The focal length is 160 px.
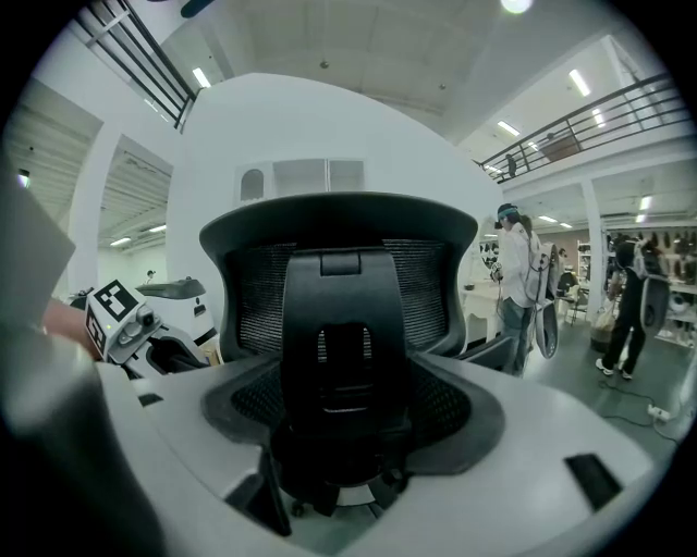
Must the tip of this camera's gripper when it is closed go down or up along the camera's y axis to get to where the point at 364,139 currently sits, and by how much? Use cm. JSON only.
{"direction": "up", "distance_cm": 126.2}

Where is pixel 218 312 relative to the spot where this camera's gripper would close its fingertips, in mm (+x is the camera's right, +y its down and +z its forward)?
(-1116, 290, 1062)

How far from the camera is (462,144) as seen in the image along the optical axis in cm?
439.5

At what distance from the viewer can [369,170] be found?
123.1 cm

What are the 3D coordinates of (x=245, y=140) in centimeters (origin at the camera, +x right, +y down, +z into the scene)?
(-90.7, -115.5, 105.8)

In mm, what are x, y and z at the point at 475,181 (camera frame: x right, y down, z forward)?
(1543, -1126, 1564)

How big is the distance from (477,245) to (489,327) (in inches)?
36.22

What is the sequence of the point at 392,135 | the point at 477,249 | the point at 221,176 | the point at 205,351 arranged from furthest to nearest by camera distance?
the point at 477,249 > the point at 392,135 > the point at 221,176 > the point at 205,351

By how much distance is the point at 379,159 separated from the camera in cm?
128.3

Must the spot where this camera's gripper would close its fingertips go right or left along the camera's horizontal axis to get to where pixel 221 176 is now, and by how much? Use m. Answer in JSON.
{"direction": "left", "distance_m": 1.044}

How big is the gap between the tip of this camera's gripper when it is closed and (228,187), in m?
1.533

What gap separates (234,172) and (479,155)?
26.458 feet

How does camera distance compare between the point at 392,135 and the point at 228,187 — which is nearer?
the point at 228,187

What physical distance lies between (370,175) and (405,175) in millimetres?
362

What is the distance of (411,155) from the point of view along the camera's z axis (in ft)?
4.453

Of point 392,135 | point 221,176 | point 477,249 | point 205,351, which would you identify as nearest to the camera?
point 205,351

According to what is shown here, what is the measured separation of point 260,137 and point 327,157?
0.643 m

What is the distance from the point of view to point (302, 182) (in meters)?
1.158

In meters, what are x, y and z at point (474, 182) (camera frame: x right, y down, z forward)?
(1.516, -1.103, 1.560)

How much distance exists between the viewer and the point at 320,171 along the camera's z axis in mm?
1150

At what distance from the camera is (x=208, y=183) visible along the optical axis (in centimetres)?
100.8

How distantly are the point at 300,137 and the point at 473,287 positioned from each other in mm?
2245

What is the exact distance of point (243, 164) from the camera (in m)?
1.018

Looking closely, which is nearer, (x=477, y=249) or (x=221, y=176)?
(x=221, y=176)

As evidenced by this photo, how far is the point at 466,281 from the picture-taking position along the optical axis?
5.328ft

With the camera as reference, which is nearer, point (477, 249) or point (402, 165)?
point (402, 165)

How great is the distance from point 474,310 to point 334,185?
1791 mm
